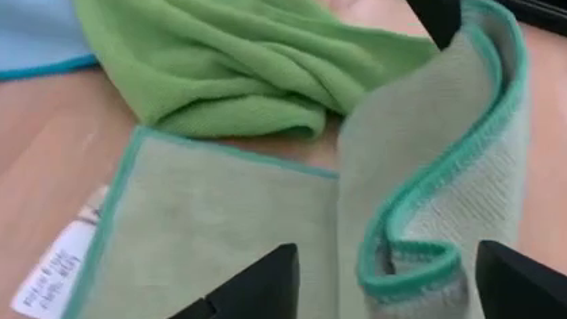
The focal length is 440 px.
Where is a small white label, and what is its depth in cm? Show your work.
Position in the image: (39, 299)
Opposite edges: (31, 317), (80, 220)
Size in the image = √((80 - 31)² + (317 - 220)²) = 109 px
Real size ≈ 5.0 cm
Depth = focal length × real size / size in the image = 440 × 5.0 / 109 = 20.2 cm
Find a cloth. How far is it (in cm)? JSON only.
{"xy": [232, 60], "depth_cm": 28.3}
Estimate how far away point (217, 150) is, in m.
0.274
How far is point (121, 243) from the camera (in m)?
0.224
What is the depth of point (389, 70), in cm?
30.8
